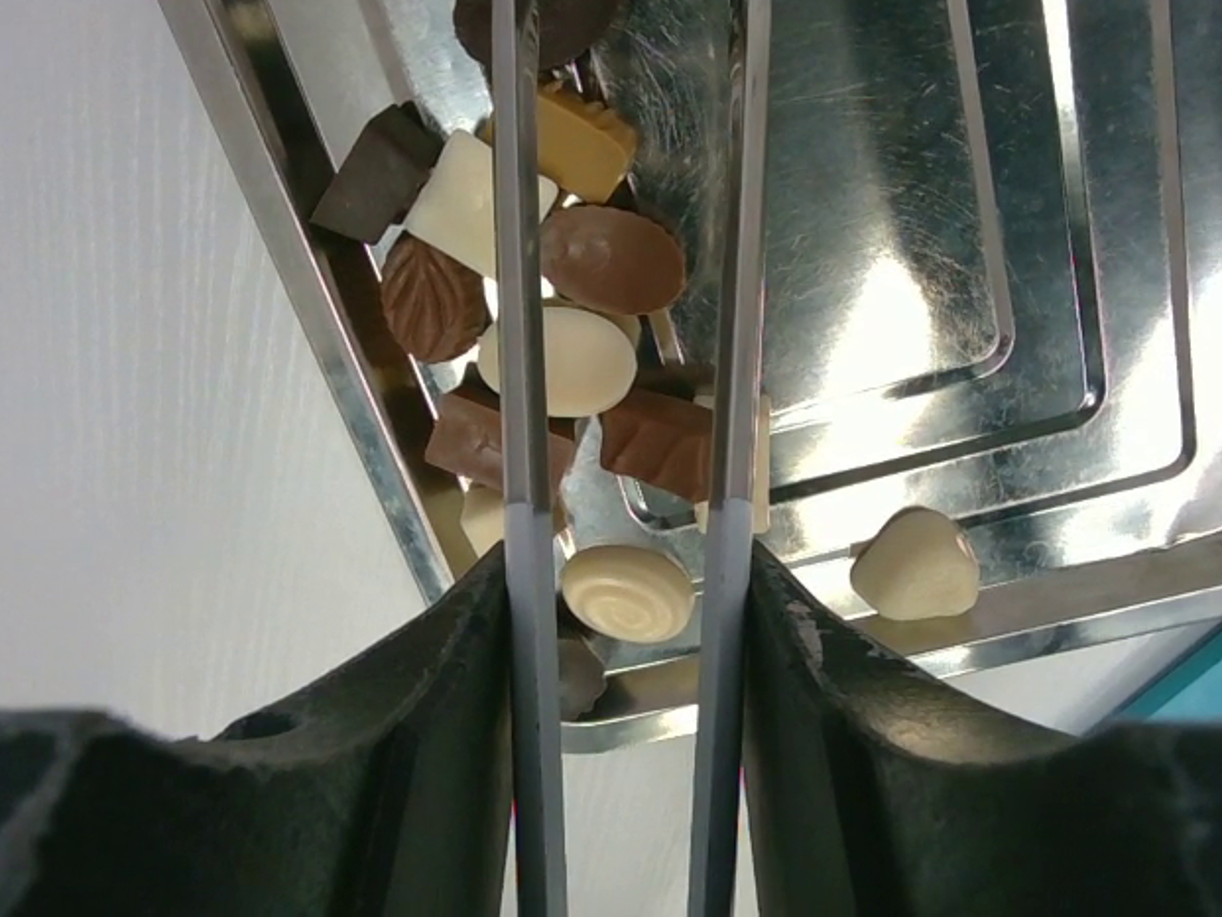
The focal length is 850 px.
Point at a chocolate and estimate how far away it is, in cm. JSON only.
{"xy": [612, 258], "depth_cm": 20.1}
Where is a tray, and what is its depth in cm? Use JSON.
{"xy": [1077, 150], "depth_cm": 20.3}
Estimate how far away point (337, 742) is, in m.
0.064
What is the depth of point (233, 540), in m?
0.253
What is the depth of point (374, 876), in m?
0.058
